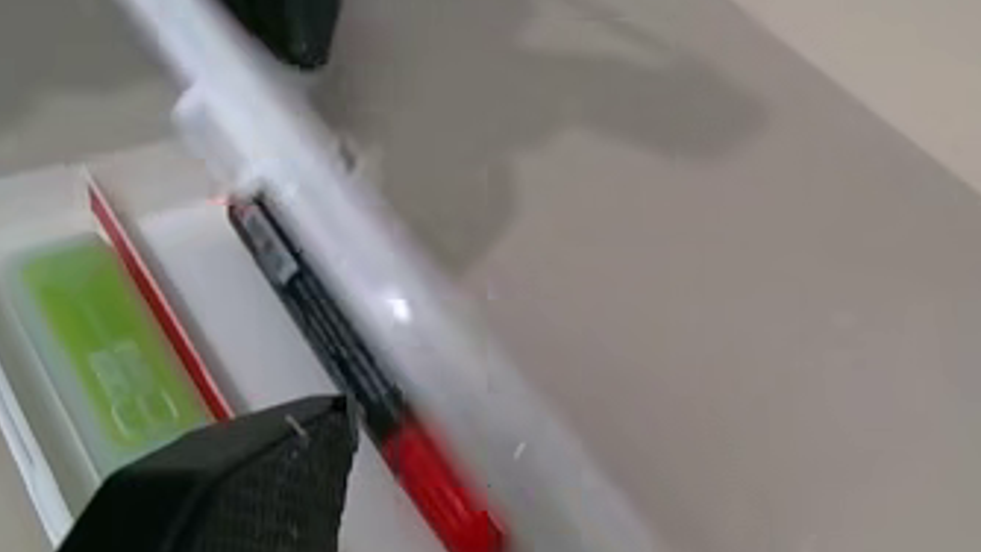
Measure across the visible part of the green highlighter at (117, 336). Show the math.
Real size ≈ 2.5 cm
Edge pixels: (51, 371), (155, 317)
Size in pixels = √((155 - 51)² + (371 - 317)²) = 117 px
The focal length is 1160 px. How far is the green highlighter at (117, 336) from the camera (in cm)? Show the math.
Distance from the camera = focal length · real size / size in pixels = 1160 · 2.5 / 117 = 24.8 cm
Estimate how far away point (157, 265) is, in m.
0.293
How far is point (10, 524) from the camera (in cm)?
23.7
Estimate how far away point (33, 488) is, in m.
0.242
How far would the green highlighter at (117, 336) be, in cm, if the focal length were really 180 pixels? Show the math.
Distance from the camera = focal length · real size / size in pixels = 180 · 2.5 / 117 = 3.8 cm
